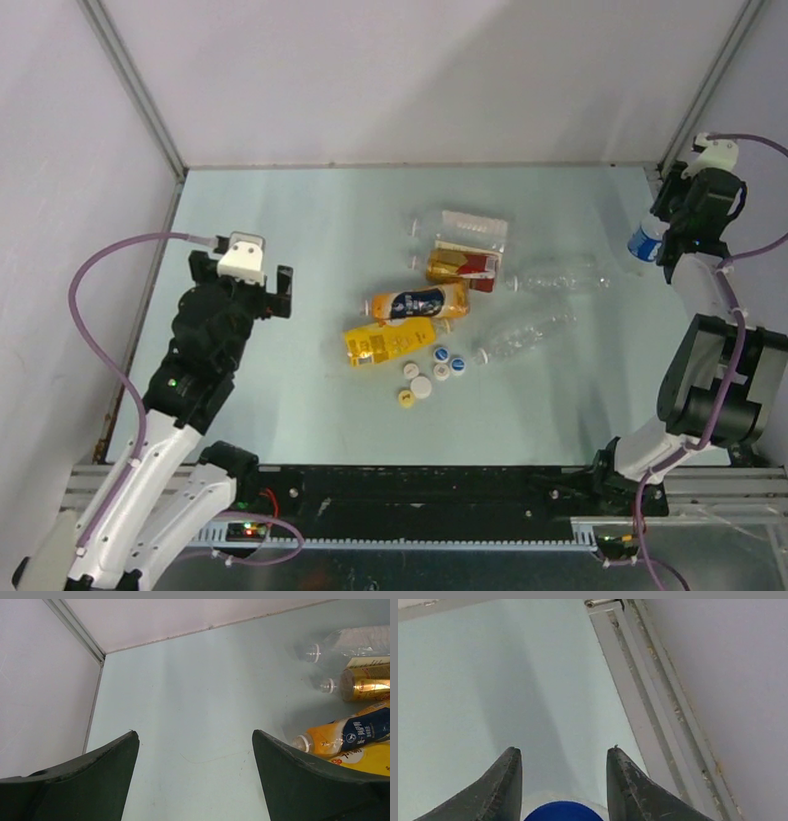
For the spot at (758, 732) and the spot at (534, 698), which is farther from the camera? The spot at (534, 698).
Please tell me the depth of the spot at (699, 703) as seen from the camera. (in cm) 42cm.
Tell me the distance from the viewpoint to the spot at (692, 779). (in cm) 40cm.
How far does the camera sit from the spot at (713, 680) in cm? 38cm.
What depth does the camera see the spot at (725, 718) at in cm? 37cm.
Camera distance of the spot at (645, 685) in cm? 43cm.
